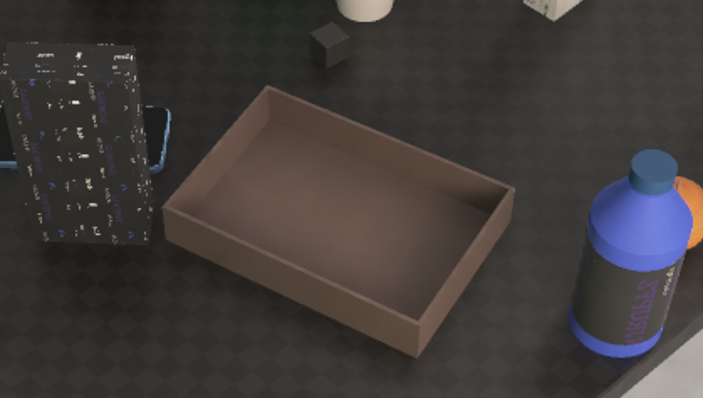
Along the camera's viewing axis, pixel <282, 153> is 1.27 metres out.
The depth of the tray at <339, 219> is 1.22 metres.
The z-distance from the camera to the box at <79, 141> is 1.11 metres.
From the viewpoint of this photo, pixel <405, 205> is 1.23 metres away.
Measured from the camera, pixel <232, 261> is 1.18 metres away.
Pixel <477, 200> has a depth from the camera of 1.22 metres.
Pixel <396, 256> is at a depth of 1.20 metres.
